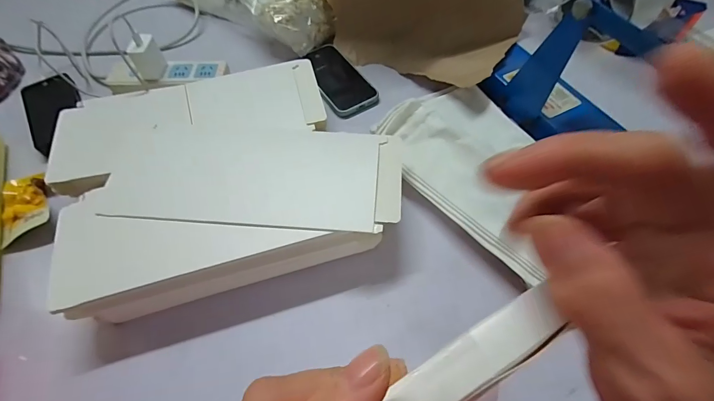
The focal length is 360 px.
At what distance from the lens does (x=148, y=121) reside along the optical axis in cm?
46.6

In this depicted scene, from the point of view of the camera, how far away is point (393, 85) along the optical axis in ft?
1.971

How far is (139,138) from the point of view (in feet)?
1.478

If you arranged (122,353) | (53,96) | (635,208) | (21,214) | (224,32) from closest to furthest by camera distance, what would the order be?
1. (635,208)
2. (122,353)
3. (21,214)
4. (53,96)
5. (224,32)

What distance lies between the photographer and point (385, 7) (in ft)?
2.160

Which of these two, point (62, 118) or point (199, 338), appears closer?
point (199, 338)

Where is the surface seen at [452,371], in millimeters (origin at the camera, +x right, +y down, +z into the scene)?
(32, 56, 119)

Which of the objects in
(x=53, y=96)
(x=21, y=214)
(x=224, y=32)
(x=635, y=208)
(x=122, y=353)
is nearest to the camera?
(x=635, y=208)

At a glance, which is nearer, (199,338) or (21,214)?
(199,338)

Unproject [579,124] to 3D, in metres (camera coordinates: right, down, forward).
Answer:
(0.305, -0.104, 0.493)

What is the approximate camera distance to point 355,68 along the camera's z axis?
24.49 inches

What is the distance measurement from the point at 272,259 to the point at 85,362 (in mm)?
223

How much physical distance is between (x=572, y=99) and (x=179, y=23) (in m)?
0.692

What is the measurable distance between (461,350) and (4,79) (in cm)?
82.3

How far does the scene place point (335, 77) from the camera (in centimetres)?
59.8

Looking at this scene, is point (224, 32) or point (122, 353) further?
point (224, 32)

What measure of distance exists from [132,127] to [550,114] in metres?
0.557

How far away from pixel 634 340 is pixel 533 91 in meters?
0.456

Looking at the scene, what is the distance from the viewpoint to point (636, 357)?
4.00 inches

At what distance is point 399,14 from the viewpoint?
655mm

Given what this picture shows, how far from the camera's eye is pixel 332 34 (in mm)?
646

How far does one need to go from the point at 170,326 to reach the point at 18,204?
10.70 inches

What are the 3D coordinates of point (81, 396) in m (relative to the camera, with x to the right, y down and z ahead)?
(-0.283, 0.202, 0.369)
